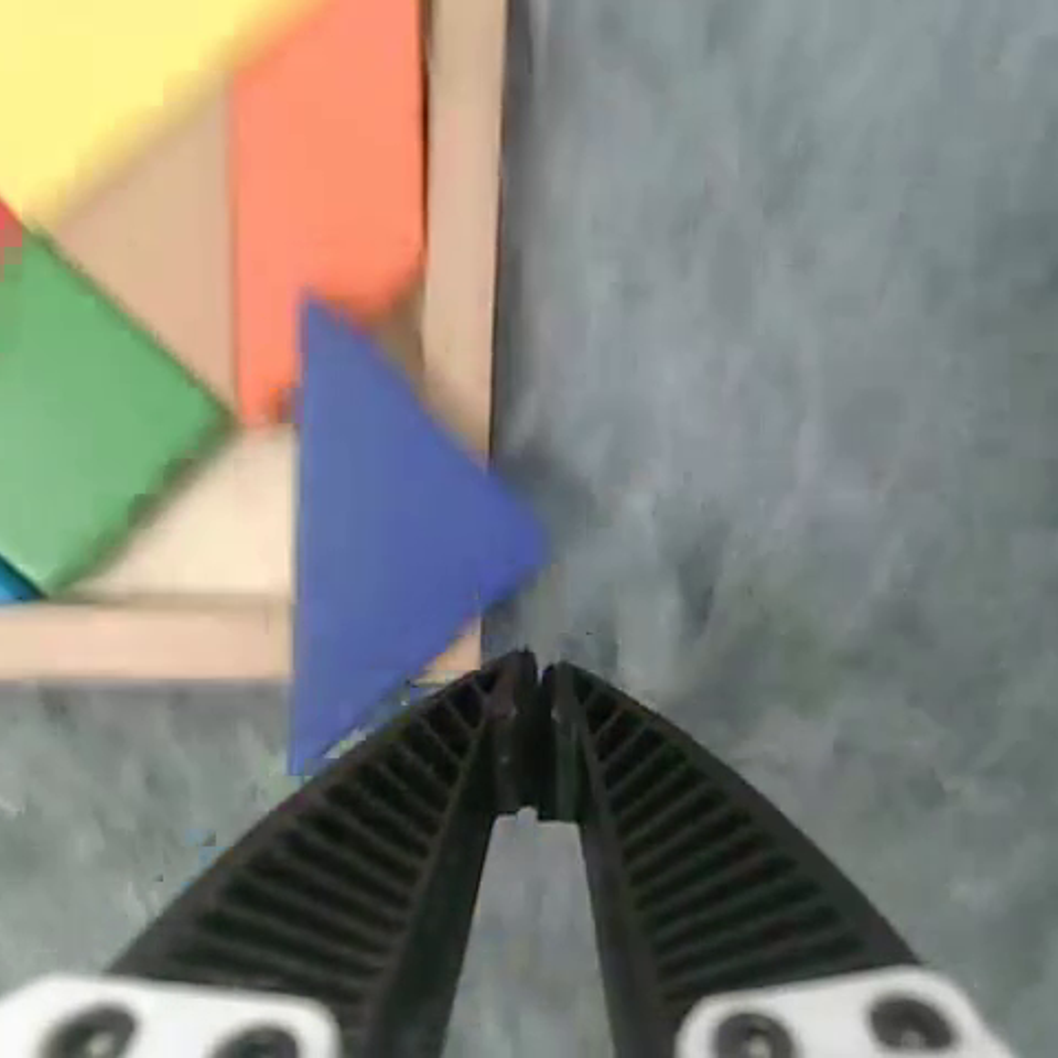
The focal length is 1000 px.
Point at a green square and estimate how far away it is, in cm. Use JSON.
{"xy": [36, 408], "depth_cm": 13.7}
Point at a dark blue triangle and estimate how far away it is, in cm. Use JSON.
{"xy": [413, 538], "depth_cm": 14.4}
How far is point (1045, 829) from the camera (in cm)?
17.4
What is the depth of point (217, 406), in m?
0.141
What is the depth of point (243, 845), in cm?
9.3
